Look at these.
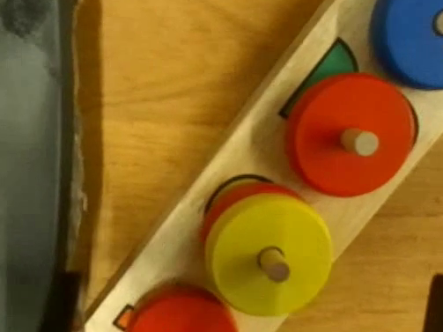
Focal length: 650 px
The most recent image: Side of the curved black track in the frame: left.
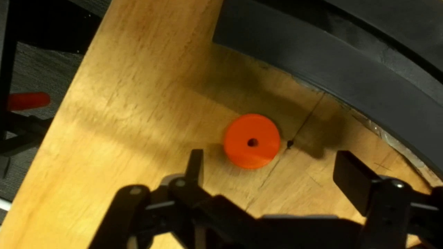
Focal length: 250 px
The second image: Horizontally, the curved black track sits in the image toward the right.
